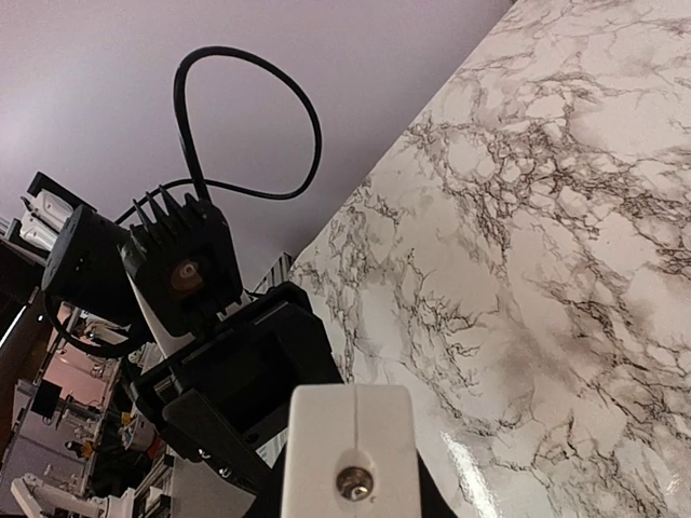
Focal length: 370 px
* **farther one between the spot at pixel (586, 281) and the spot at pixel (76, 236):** spot at pixel (586, 281)
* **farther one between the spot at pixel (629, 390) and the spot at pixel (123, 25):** spot at pixel (123, 25)
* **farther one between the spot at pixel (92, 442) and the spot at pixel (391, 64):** spot at pixel (92, 442)
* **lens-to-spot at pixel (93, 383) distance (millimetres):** 3093
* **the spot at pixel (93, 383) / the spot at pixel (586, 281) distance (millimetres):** 4121
